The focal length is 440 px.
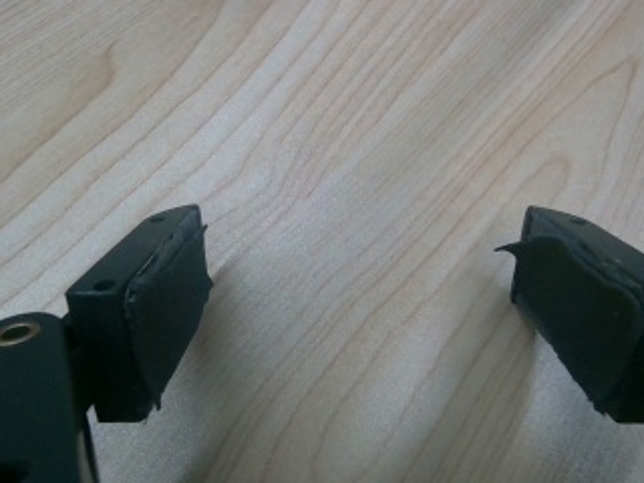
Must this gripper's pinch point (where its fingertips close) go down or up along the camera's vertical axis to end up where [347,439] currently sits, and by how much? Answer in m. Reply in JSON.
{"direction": "down", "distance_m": 0.039}

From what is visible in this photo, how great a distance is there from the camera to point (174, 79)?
13.3cm

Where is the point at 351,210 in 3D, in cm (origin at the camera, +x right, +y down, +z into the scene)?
(0.8, -0.8, 11.3)

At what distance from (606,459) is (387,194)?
2.98 inches

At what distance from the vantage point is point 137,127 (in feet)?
0.411

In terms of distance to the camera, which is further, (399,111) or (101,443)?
(399,111)

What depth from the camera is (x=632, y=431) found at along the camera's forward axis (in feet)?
0.296

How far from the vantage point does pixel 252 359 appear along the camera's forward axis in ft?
0.319

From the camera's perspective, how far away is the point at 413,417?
0.092m

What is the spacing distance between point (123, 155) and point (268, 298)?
5.9cm

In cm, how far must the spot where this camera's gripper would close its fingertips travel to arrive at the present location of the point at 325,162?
2.7

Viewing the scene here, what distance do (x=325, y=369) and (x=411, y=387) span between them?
1.9 cm

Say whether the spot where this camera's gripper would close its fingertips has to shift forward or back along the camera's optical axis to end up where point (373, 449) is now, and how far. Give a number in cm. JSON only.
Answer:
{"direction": "back", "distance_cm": 2.2}

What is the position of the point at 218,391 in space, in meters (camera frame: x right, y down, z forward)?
(-0.022, 0.032, 0.094)

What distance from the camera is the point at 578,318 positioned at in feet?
0.238

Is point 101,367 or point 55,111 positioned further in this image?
point 55,111

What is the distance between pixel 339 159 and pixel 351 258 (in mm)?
29

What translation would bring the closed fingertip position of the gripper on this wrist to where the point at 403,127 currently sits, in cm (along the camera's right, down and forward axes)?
(1.2, -3.5, 1.3)

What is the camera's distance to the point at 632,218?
0.112 meters

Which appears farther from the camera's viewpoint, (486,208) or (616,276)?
(486,208)

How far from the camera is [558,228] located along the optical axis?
7.8 centimetres

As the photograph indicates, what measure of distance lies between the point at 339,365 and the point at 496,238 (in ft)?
0.167

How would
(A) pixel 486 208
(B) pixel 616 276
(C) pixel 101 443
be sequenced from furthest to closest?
(A) pixel 486 208 > (C) pixel 101 443 > (B) pixel 616 276

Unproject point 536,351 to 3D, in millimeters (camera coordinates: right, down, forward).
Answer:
(49, 25, 98)

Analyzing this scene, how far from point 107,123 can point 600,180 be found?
13.9 cm

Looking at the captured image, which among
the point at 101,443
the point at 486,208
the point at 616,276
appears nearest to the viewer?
the point at 616,276

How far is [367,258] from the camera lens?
107 mm
